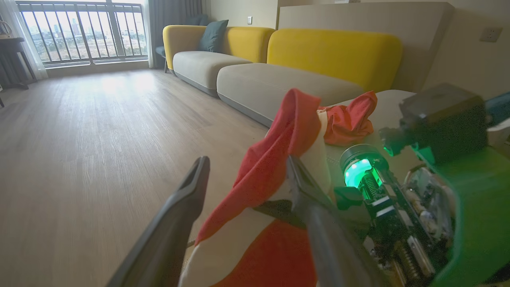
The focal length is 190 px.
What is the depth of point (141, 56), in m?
3.405
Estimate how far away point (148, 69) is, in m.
3.159
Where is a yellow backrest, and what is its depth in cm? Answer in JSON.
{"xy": [355, 56], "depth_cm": 141.6}
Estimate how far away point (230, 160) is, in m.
1.090
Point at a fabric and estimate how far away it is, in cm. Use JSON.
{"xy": [211, 41], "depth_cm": 251.0}
